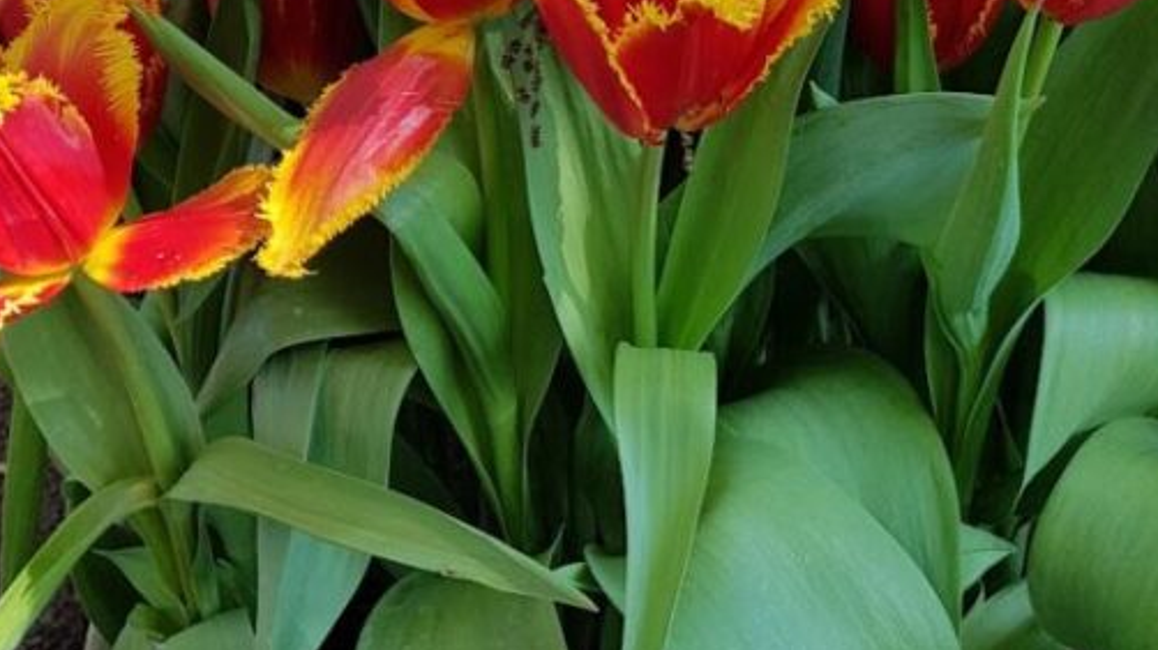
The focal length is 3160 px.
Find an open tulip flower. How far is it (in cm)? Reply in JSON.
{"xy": [21, 192], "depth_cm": 100.4}
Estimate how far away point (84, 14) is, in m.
1.041
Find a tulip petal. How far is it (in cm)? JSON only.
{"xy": [363, 141], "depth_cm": 101.6}
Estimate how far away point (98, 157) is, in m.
1.022
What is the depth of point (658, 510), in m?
1.091
